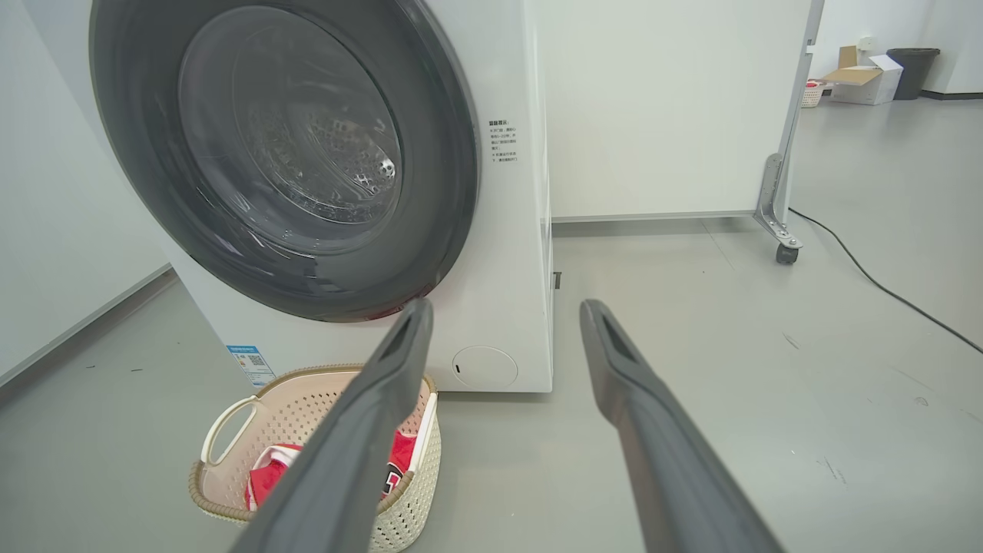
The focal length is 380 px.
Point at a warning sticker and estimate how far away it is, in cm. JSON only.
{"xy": [503, 133], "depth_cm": 39.3}
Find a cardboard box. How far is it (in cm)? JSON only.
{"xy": [865, 83], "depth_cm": 214.2}
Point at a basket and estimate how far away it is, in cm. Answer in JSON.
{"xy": [292, 404], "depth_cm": 56.5}
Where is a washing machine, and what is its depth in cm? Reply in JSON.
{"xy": [356, 227], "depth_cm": 50.4}
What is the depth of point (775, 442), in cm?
51.8
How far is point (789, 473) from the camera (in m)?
0.480
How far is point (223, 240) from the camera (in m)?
0.504
